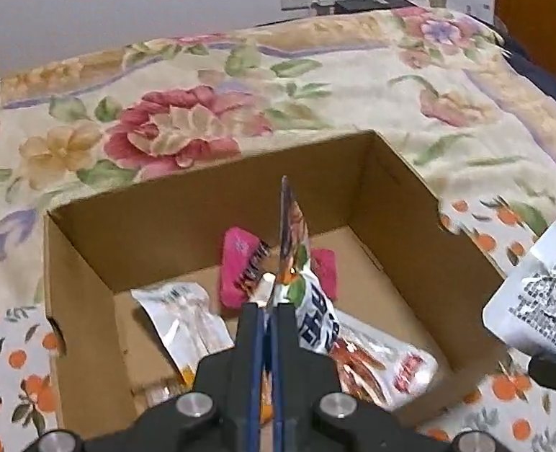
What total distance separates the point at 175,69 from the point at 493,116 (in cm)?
59.9

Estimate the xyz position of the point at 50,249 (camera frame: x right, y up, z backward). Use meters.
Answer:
(-0.172, -0.019, -0.303)

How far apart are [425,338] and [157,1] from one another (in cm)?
154.9

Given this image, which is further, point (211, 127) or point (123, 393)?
point (211, 127)

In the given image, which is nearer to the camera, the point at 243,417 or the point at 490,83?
the point at 243,417

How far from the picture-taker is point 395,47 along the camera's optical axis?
34.72 inches

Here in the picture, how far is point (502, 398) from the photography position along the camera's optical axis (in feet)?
1.141

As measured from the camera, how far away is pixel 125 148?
25.03 inches

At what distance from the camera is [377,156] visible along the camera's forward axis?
412 millimetres

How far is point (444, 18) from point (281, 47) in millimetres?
453

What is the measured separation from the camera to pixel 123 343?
38.6 centimetres

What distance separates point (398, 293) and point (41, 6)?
1.575 metres

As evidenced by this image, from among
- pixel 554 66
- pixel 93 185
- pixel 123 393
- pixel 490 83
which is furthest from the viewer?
pixel 554 66

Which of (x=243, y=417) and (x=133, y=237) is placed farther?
(x=133, y=237)

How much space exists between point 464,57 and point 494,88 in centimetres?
13.1

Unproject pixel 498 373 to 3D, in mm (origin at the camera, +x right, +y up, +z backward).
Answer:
(208, -141, -365)

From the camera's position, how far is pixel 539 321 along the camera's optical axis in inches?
6.00

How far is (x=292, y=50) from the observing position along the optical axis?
851mm

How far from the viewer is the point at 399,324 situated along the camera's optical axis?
405 millimetres

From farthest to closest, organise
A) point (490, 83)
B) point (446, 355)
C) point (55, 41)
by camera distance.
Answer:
point (55, 41) → point (490, 83) → point (446, 355)

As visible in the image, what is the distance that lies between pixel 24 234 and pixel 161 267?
23.6cm

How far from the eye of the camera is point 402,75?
80.1 cm

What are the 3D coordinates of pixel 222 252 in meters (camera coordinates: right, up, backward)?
(-0.056, -0.027, -0.441)
